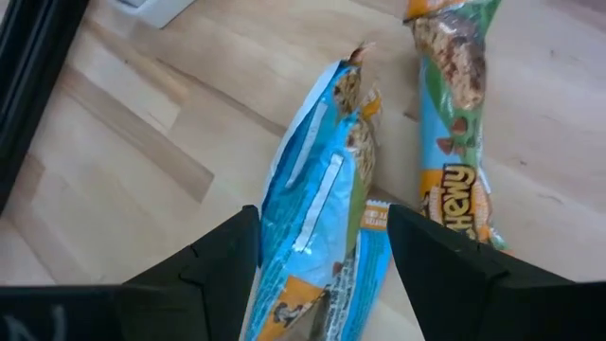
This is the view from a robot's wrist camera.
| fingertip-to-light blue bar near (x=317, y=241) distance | 2.7cm |
